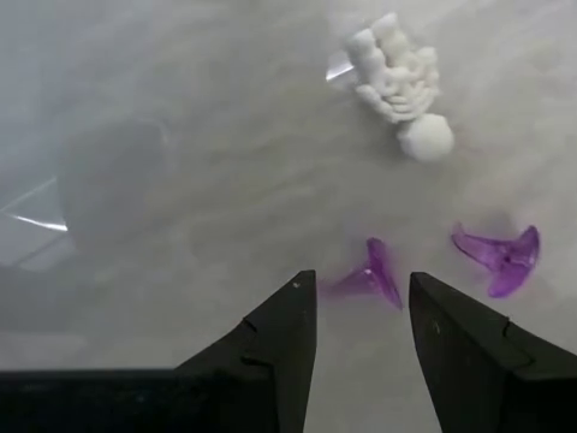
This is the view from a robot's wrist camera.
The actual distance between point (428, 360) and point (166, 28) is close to 9.4 cm.
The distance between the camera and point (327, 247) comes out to 11.0 cm.
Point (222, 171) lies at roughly 10.0 cm from the camera.
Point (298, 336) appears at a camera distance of 7.4 cm.
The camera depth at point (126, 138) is 9.6 cm.
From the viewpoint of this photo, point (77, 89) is 9.1 cm away.
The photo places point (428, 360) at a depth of 8.7 cm.
